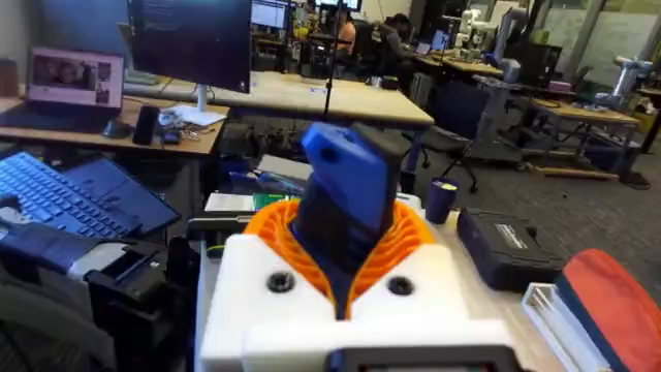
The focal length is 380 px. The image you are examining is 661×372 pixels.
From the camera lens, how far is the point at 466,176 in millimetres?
3778

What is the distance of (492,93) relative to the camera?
3.935 m

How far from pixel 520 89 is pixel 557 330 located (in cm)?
407.3

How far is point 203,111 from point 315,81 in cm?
140.9

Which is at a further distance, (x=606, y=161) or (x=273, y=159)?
(x=606, y=161)

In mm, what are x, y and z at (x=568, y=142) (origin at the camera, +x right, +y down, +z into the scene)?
(2841, -468, 4593)

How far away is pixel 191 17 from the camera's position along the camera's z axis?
1.527 meters

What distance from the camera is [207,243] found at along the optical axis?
0.282m

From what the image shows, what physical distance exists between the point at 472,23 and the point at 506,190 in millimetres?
3229

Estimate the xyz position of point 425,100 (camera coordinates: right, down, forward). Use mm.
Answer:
(1136, -1007, 4771)

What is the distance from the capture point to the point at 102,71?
158.8 centimetres

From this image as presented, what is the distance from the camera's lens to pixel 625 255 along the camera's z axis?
110.15 inches

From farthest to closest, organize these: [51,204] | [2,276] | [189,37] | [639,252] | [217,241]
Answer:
[639,252] > [189,37] > [51,204] > [2,276] > [217,241]

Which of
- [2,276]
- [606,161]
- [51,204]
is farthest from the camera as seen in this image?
[606,161]

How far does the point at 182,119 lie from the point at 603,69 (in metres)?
5.637

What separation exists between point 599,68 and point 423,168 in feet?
11.016

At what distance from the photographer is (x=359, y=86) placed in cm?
314.8

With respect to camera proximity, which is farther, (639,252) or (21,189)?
(639,252)

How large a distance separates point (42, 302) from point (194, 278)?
0.194m

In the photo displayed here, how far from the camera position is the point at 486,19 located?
221.45 inches

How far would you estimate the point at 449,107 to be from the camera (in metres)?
3.429

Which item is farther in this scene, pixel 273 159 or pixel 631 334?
pixel 273 159

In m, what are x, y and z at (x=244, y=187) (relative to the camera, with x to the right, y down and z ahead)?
(-0.279, 0.022, 1.163)
